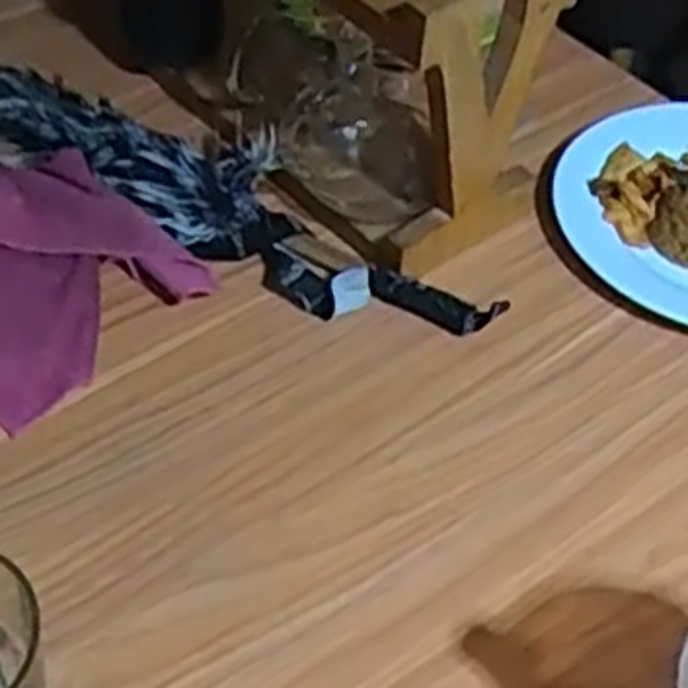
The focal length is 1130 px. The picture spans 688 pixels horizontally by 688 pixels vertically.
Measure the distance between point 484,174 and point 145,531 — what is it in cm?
33.0

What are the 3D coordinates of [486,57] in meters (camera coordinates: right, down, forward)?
(0.088, -0.176, 0.692)

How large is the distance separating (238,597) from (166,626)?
4.1 cm

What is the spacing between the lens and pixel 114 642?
59.3 cm

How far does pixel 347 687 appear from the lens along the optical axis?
0.578m

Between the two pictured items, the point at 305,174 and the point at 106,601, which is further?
the point at 305,174

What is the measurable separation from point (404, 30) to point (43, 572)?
36.6 cm

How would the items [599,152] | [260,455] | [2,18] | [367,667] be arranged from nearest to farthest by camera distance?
[367,667] → [260,455] → [599,152] → [2,18]

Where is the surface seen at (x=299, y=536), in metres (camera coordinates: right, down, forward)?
(-0.025, 0.110, 0.640)

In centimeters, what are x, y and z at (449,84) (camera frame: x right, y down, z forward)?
(6.3, -15.4, 66.8)

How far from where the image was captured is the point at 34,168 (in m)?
0.815

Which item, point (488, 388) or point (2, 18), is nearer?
point (488, 388)

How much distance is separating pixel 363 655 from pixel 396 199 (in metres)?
0.330

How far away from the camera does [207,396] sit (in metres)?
0.707

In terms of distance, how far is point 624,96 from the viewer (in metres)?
0.936

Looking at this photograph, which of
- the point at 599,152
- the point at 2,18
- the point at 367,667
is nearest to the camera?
the point at 367,667

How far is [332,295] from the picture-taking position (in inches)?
29.66

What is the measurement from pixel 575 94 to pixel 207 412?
45.0 cm

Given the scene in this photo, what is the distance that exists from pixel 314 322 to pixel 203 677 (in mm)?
257

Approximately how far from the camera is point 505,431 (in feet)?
2.294

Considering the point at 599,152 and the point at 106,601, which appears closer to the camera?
the point at 106,601

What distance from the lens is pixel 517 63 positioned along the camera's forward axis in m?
0.702

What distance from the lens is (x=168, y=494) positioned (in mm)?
653
